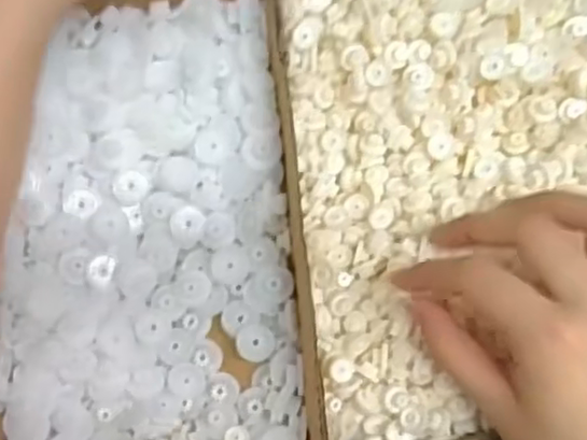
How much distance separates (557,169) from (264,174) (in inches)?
5.40

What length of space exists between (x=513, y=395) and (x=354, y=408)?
0.250ft

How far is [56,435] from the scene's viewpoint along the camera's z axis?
1.152 feet

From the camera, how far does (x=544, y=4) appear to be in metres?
0.364

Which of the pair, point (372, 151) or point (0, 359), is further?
point (372, 151)

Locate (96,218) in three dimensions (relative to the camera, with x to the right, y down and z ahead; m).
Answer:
(-0.107, -0.001, 0.369)

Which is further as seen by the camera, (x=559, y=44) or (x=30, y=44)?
(x=559, y=44)

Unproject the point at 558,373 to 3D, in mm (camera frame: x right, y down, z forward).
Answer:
(100, 61, 286)

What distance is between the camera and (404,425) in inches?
13.18

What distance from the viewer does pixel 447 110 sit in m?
0.376

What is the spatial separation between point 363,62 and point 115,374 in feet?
0.675

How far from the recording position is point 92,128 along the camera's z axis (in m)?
0.370

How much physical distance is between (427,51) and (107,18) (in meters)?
0.165

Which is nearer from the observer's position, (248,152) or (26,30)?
(26,30)

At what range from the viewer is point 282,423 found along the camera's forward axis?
0.356 meters

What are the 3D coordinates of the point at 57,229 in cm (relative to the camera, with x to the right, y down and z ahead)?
(-13.0, 0.5, 36.9)

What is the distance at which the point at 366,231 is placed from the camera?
1.228 feet

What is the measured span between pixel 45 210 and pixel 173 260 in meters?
0.075

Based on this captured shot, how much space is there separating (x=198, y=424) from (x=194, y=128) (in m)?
0.159

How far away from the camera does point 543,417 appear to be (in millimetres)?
292

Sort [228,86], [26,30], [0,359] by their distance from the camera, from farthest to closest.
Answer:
[228,86], [0,359], [26,30]

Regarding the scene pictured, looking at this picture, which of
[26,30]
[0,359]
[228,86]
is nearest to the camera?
[26,30]

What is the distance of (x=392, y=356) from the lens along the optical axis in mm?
351
